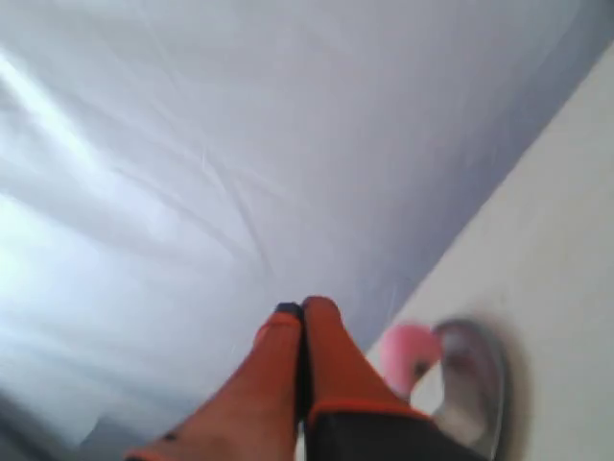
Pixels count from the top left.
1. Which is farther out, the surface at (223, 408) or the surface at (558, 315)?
the surface at (558, 315)
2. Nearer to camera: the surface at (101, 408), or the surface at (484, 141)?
the surface at (484, 141)
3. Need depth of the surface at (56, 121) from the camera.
around 29.8 in
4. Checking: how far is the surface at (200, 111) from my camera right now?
around 29.8 in
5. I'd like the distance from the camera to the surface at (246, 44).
around 27.9 in
